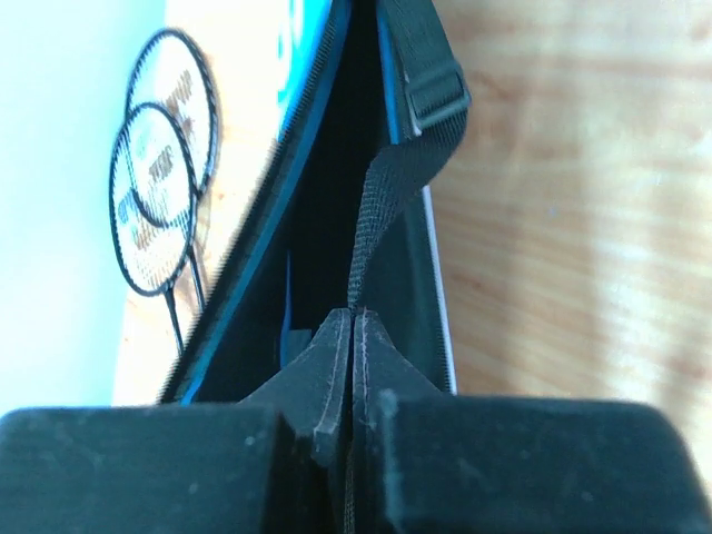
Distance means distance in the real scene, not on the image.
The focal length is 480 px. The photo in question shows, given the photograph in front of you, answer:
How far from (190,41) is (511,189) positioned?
16.28 inches

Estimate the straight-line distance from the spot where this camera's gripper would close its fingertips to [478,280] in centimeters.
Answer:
19.2

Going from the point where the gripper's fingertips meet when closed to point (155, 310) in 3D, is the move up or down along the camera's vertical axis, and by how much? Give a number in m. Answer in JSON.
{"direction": "down", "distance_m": 0.038}

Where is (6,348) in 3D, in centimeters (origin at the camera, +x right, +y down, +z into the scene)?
(-45.4, 10.6, 60.8)

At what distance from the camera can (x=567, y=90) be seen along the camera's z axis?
281 mm

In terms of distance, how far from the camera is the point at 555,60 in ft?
0.935

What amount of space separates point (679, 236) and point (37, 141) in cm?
64.8

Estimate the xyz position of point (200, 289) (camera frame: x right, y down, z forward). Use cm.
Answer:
(-17.2, 2.5, 52.6)

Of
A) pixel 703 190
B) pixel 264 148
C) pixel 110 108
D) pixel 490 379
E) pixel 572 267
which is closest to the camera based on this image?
pixel 703 190

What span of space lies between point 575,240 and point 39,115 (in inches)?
23.52

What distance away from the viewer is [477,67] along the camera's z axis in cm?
31.7

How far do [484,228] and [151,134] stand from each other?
0.454m

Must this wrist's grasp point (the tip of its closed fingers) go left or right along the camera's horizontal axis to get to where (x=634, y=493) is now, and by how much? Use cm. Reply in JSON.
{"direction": "right", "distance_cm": 2.5}

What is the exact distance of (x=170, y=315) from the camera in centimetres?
56.1

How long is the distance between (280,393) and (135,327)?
0.616 metres

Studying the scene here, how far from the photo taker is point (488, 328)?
315 millimetres

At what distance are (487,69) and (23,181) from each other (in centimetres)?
54.9

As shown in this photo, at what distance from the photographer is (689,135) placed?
244 mm

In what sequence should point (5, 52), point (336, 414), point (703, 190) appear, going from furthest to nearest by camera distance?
point (5, 52)
point (703, 190)
point (336, 414)

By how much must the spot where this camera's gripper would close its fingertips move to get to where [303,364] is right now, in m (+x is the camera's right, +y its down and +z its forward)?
(-0.003, 0.003, -0.051)

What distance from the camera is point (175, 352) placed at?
0.563m

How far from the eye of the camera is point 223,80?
1.625ft

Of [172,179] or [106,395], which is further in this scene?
[106,395]

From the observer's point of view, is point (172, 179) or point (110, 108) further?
point (110, 108)

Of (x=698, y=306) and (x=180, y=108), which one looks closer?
(x=698, y=306)

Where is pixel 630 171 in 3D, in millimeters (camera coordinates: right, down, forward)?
(150, -52, 261)

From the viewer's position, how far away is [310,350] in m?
0.107
